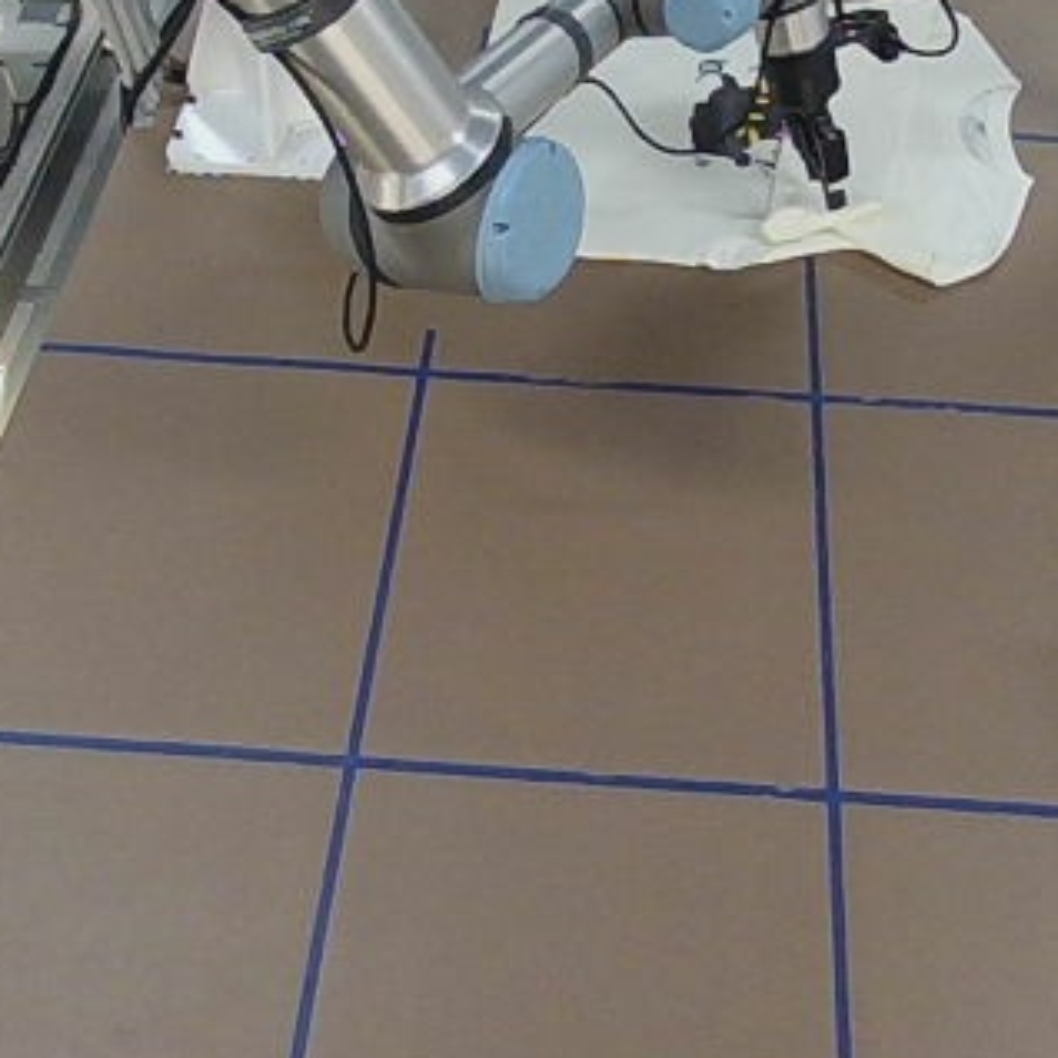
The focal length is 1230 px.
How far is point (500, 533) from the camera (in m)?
1.146
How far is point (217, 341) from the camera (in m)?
1.274
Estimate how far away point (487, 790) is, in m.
1.008
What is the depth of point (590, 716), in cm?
104.2
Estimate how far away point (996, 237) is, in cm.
135.7
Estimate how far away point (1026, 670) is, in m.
1.070
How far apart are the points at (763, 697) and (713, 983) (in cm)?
23.3
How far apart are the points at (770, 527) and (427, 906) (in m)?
0.449
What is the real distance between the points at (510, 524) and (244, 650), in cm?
26.2
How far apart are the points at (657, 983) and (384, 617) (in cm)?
38.1
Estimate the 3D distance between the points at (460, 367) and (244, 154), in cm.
39.5
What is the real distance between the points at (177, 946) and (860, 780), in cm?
55.2
